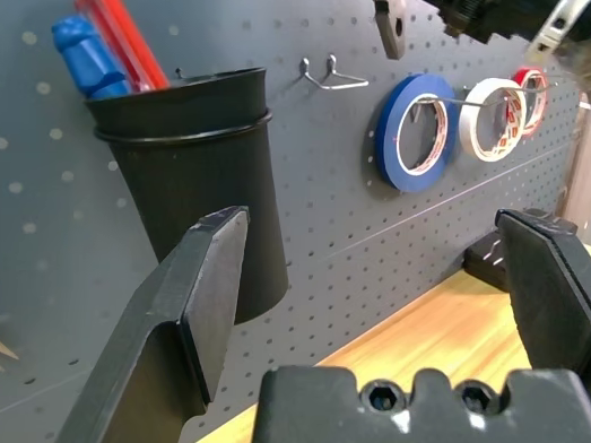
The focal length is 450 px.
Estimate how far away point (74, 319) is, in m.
0.28
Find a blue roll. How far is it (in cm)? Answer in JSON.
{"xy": [419, 86], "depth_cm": 41.9}
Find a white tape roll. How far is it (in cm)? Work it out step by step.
Location: (487, 86)
Opposite edges: (486, 161), (498, 78)
Span in the image = √((498 - 486)² + (161 - 78)²) = 84 px
Actual span ≈ 8.9 cm
Distance = focal length × actual span / span in the image = 450 × 8.9 / 84 = 47.7 cm
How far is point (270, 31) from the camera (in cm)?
30.7
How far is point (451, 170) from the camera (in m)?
0.52
